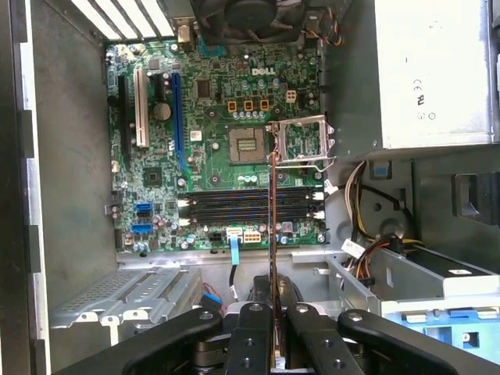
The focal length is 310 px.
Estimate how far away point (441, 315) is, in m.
0.21
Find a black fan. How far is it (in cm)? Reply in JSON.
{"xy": [226, 21], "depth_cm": 26.3}
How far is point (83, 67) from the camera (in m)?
0.32
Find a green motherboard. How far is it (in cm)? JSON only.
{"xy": [184, 181], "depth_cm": 35.5}
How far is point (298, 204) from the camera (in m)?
0.35
